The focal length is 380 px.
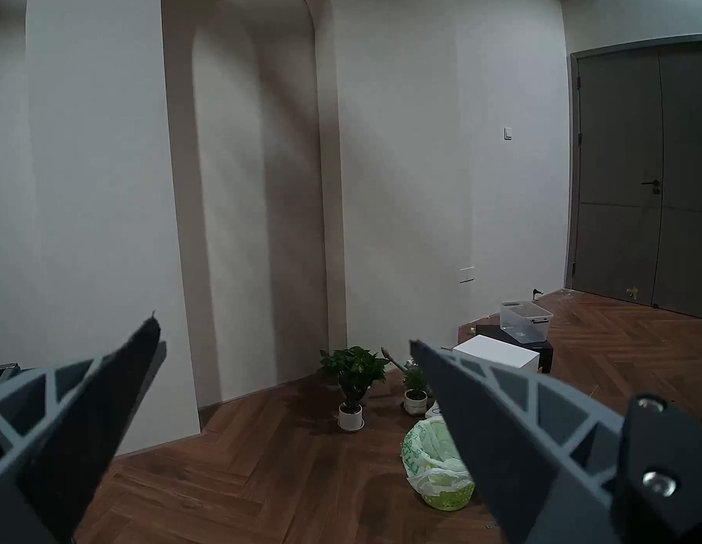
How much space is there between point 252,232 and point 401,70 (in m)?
1.145

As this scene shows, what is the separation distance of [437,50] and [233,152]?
129.8 cm

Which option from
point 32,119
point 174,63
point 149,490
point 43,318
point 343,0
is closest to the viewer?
point 32,119

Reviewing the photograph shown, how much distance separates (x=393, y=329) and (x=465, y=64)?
1822 millimetres

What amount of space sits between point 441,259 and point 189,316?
56.67 inches

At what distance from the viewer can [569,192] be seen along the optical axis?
348.7cm

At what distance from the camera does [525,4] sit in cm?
281.4

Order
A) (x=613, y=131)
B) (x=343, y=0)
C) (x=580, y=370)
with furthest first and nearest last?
(x=613, y=131)
(x=580, y=370)
(x=343, y=0)

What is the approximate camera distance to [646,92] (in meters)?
2.790

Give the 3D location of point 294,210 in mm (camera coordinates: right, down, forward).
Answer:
(-273, -306, 1890)

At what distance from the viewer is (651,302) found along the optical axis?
3.036m

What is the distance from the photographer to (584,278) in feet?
11.509

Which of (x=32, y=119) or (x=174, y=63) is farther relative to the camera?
(x=174, y=63)

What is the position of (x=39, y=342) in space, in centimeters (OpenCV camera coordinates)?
(-124.8, 30.9, 130.7)

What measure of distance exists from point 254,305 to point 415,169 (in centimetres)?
112.1

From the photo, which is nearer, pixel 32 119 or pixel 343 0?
pixel 32 119

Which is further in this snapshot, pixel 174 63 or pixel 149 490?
pixel 174 63

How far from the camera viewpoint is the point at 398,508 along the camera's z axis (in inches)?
48.86

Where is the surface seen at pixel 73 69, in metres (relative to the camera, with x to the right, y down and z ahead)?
(-0.955, -0.707, 1.074)

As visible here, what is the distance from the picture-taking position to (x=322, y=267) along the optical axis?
2051mm

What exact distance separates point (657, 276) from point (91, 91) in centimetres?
394.7

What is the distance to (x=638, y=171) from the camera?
298.2 centimetres

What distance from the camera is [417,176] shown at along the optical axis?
81.46 inches
